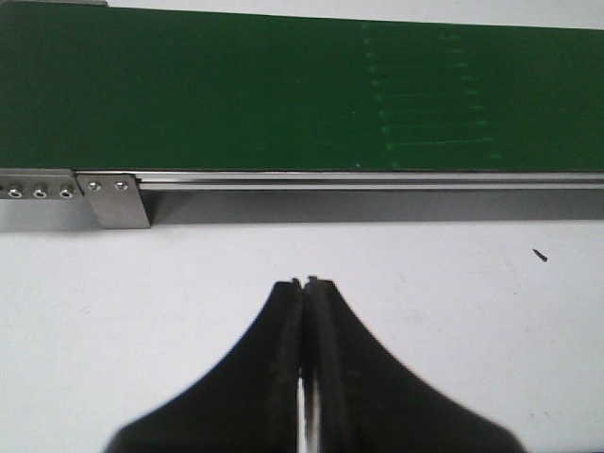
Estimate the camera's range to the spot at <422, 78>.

35.3 centimetres

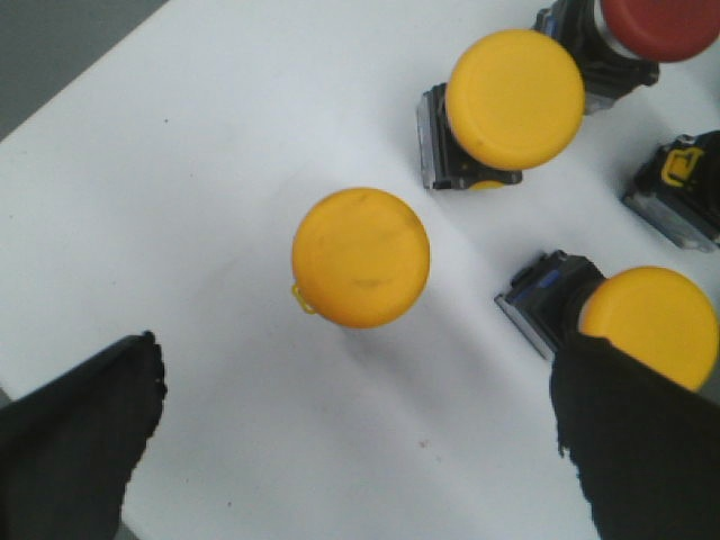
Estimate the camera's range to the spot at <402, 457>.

22.0 centimetres

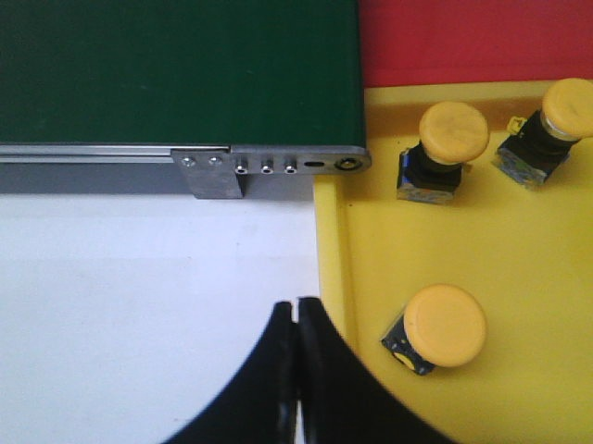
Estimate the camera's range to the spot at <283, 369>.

8.1 centimetres

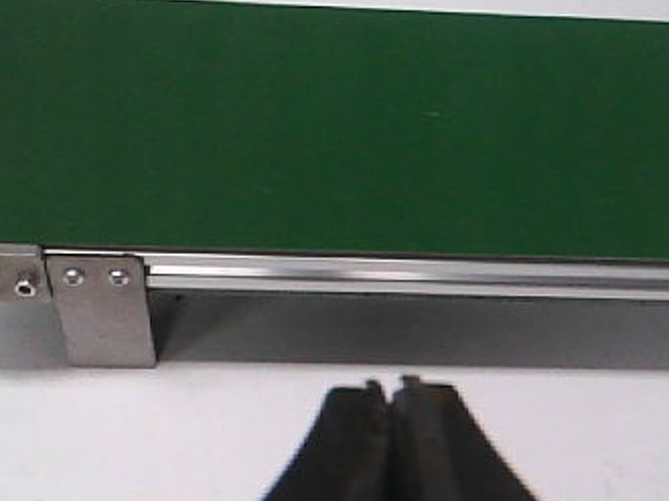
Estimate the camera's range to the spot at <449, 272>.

36.5 centimetres

